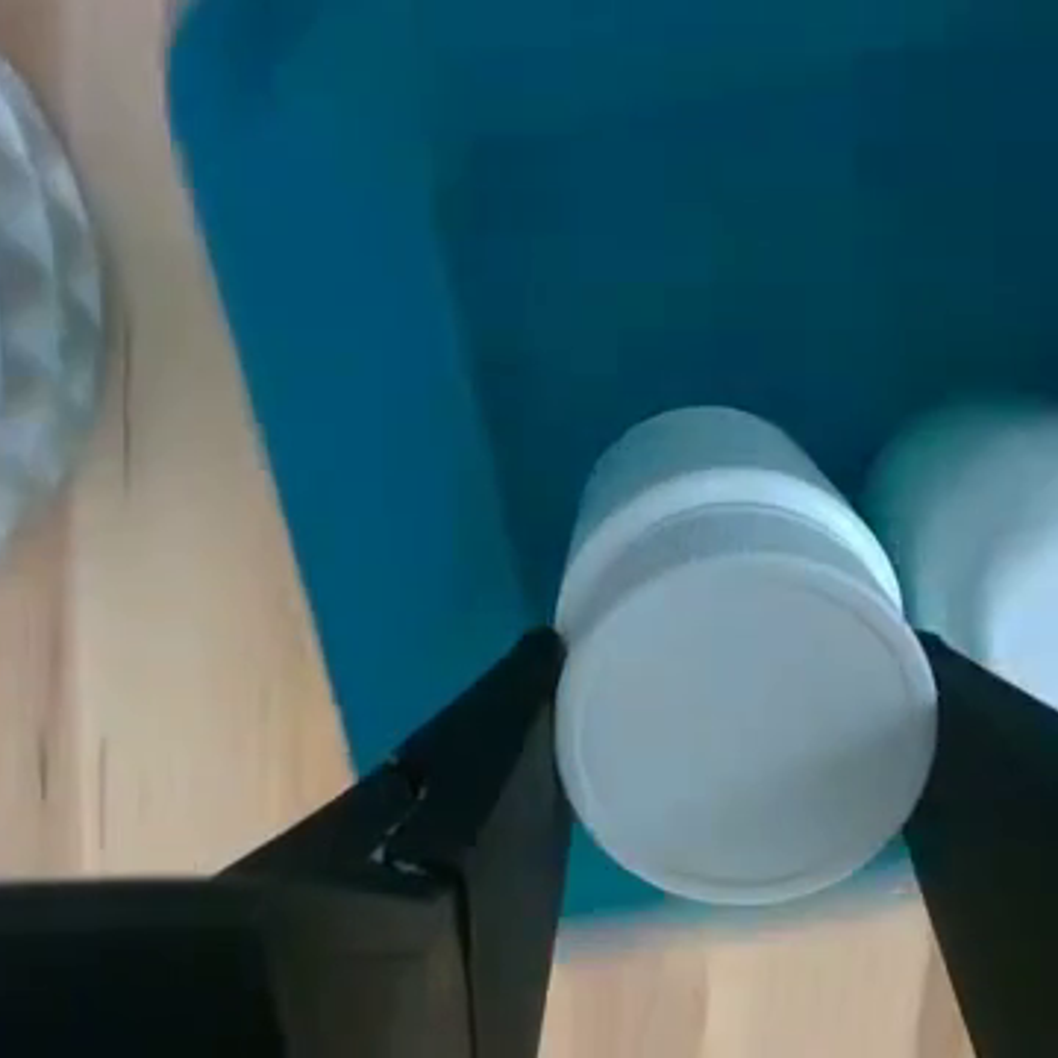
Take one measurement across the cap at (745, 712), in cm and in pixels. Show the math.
Actual span: about 3.4 cm
Edge pixels: (745, 553), (745, 903)
Span in the image = 903 - 553 = 350 px
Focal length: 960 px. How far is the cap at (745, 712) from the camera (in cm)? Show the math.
Distance from the camera = focal length * actual span / span in the image = 960 * 3.4 / 350 = 9.3 cm
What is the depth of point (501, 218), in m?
0.17
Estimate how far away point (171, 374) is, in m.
0.18
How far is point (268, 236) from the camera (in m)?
0.11
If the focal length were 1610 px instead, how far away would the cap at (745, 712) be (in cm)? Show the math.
Distance from the camera = focal length * actual span / span in the image = 1610 * 3.4 / 350 = 15.6 cm
